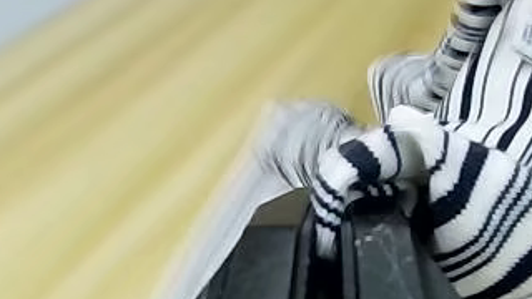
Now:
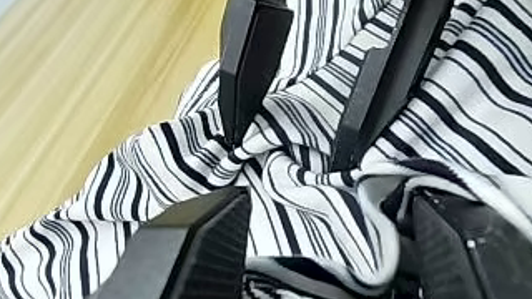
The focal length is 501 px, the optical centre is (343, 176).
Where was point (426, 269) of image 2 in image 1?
on the gripper
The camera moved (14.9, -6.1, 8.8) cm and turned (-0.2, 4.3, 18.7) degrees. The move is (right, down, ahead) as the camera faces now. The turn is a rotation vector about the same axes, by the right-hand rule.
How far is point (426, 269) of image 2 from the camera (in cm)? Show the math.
Match in image 1: it moves with the camera, so can't triangulate
Depth by eye ≈ 8.9 cm
